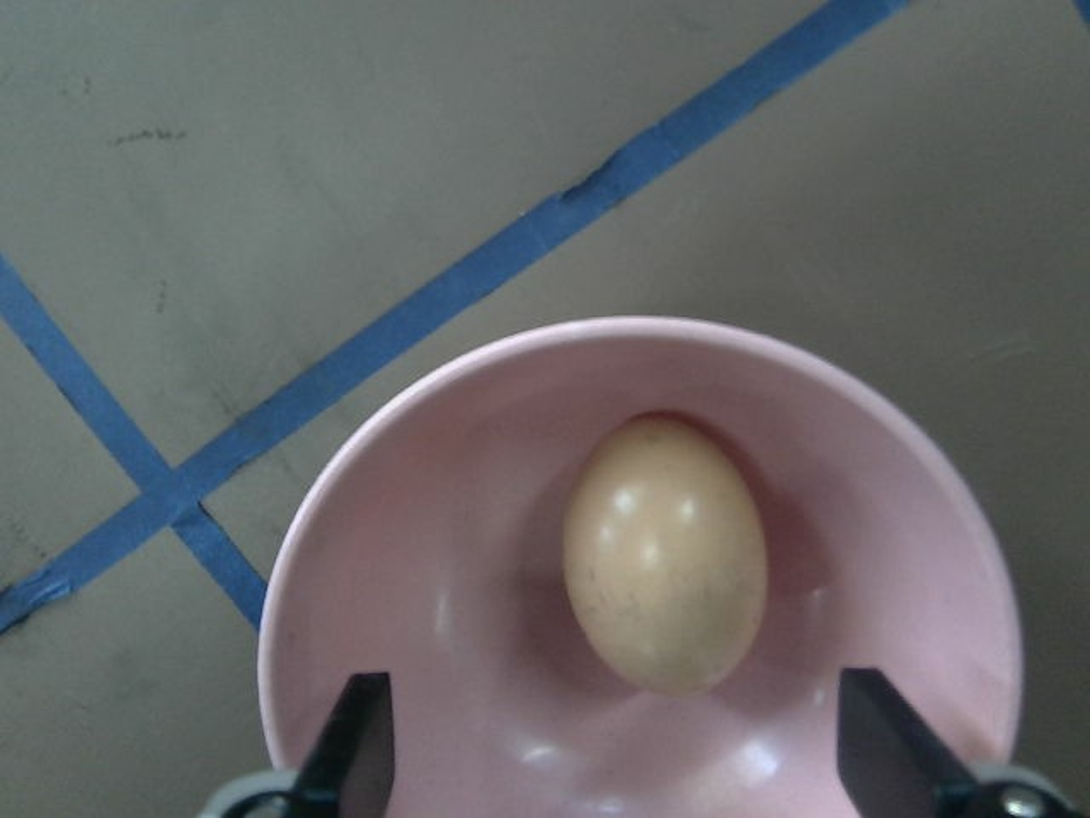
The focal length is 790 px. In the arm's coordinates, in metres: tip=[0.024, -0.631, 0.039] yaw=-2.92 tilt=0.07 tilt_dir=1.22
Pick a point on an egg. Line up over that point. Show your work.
Egg: at (665, 537)
Where the gripper would land: (609, 686)
Error right in the picture ≈ 0.011 m
Error up in the picture ≈ 0.033 m
Picture right, in the arm's axes = (cos(yaw), sin(yaw)) = (cos(-2.92), sin(-2.92)) = (-0.976, -0.220)
Picture up, in the arm's axes = (-sin(yaw), cos(yaw)) = (0.220, -0.976)
Move = error right × picture right + error up × picture up = 0.011 × (-0.976, -0.220) + 0.033 × (0.220, -0.976) = (-0.003, -0.035) m
Goal = tip + move = (0.024, -0.631) + (-0.003, -0.035) = (0.021, -0.666) m
Length of the move = √((-0.003)² + (-0.035)²) = 0.035 m
Lined up before moving (within 0.02 m)? 0.035 ≥ 0.02, so no
